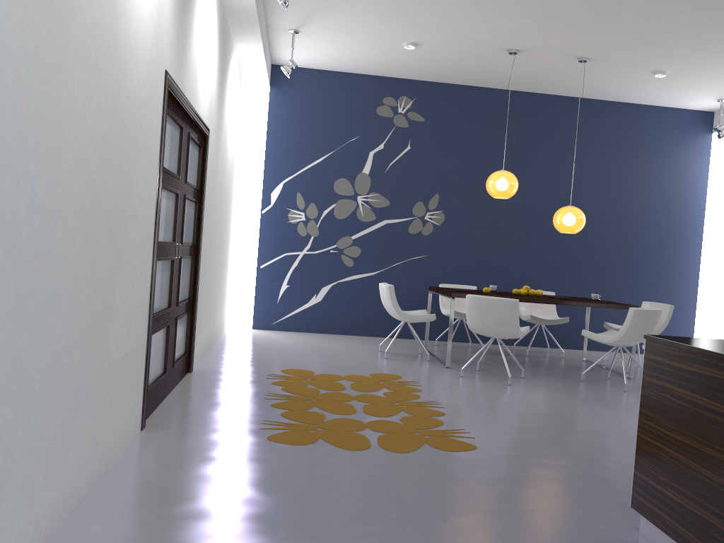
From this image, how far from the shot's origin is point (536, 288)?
28.6ft

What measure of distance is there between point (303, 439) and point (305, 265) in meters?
4.84

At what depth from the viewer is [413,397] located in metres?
4.98

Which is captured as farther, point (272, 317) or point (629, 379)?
point (272, 317)

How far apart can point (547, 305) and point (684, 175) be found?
9.30ft

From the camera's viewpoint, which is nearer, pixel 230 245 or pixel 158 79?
pixel 158 79

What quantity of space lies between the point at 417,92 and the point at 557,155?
213 centimetres

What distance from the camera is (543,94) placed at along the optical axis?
8619 millimetres

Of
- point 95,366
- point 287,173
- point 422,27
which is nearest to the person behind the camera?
point 95,366

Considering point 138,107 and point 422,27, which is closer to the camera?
point 138,107

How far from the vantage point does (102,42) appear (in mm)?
2443

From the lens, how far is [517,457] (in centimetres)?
364

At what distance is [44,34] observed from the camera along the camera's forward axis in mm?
1912

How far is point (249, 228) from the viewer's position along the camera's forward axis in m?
8.57

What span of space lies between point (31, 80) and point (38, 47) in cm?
12

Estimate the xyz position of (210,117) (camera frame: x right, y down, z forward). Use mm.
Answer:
(-1288, -1306, 5326)

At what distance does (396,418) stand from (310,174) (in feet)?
15.5

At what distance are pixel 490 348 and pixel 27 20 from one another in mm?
7215

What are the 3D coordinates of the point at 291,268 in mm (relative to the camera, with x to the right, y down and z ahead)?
(-936, -42, 8346)

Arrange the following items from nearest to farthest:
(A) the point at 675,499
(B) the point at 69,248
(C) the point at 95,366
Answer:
1. (B) the point at 69,248
2. (A) the point at 675,499
3. (C) the point at 95,366

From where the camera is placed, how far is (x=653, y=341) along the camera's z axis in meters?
2.67

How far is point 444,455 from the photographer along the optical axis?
3570mm

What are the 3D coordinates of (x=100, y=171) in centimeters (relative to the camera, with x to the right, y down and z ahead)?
(-106, -41, 254)
